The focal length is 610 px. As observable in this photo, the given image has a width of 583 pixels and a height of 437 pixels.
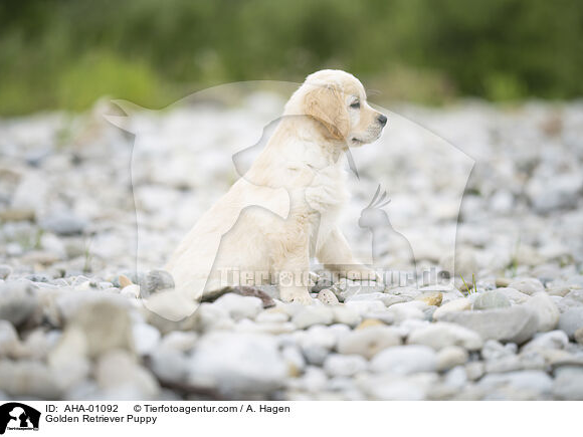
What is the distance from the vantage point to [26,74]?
916cm

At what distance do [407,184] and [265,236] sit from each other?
3.52 meters

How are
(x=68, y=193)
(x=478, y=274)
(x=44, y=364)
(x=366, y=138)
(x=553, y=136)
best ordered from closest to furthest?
(x=44, y=364), (x=366, y=138), (x=478, y=274), (x=68, y=193), (x=553, y=136)

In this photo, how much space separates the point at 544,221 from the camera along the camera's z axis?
495 centimetres

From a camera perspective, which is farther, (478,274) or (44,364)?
(478,274)

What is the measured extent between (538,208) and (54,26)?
9.09 meters

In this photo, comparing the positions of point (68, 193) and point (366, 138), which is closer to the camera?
point (366, 138)

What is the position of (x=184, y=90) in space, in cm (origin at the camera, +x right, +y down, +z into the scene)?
(-170, -203, 963)

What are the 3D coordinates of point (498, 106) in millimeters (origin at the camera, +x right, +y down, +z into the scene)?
(3375, -1823, 9899)

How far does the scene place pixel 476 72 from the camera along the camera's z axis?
11.4m

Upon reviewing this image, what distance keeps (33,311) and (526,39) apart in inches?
425

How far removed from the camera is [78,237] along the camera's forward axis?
442cm

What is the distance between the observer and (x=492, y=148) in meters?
7.07

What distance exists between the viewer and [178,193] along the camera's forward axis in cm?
568

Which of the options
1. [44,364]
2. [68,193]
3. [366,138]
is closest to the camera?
[44,364]

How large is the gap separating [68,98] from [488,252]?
6384 millimetres

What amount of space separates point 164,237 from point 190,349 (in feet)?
8.63

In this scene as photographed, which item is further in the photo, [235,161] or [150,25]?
[150,25]

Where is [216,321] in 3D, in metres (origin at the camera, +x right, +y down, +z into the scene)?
(-0.27, 0.38, 2.21)

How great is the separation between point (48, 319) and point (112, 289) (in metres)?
0.72

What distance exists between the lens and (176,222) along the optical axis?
497 cm

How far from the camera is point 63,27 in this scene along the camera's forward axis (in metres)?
10.4

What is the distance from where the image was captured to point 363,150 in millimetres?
6820
